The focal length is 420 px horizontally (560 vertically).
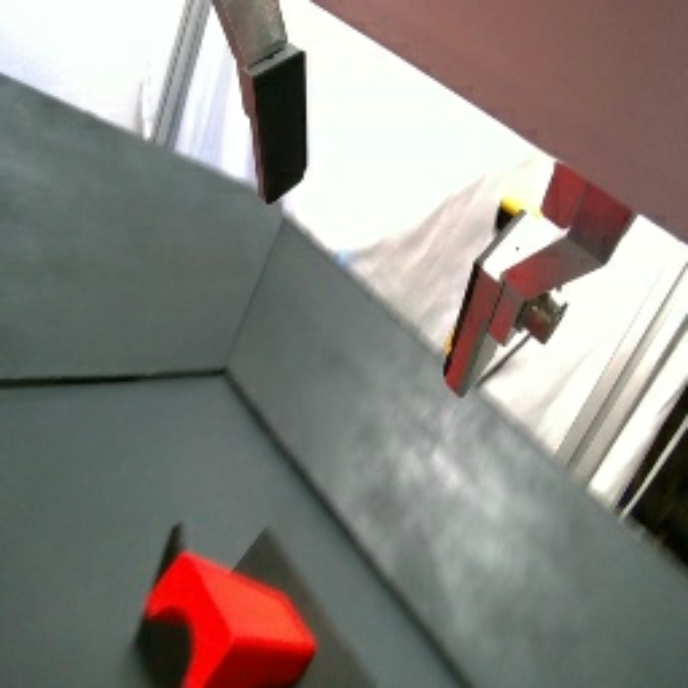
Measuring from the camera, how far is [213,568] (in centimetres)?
20.4

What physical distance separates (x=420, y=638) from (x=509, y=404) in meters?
0.281

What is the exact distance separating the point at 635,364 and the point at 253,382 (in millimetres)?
453

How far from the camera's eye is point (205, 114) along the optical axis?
0.895m

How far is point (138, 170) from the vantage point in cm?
46.7

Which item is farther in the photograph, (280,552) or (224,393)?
(224,393)

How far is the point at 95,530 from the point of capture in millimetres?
304

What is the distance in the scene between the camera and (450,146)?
0.604m

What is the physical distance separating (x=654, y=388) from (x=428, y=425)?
10.04 inches

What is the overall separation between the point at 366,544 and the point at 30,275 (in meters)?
0.368

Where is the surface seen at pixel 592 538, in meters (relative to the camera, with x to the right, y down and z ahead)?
(0.257, 0.145, 0.418)

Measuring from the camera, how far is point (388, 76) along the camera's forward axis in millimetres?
674

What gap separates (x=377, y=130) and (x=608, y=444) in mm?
465

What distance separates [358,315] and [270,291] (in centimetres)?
13.0

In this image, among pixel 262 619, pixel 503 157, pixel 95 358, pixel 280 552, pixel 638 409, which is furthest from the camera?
pixel 503 157

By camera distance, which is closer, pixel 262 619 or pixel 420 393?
pixel 262 619

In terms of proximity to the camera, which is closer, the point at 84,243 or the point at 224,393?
the point at 84,243

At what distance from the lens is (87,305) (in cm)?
40.8

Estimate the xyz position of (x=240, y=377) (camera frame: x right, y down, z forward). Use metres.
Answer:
(-0.121, 0.029, 0.534)

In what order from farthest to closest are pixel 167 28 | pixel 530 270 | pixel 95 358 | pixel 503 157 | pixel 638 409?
1. pixel 167 28
2. pixel 503 157
3. pixel 638 409
4. pixel 95 358
5. pixel 530 270

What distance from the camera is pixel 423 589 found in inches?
16.08

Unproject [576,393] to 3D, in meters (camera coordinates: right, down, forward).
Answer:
(0.308, 0.045, 0.536)

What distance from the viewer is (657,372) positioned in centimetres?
46.9
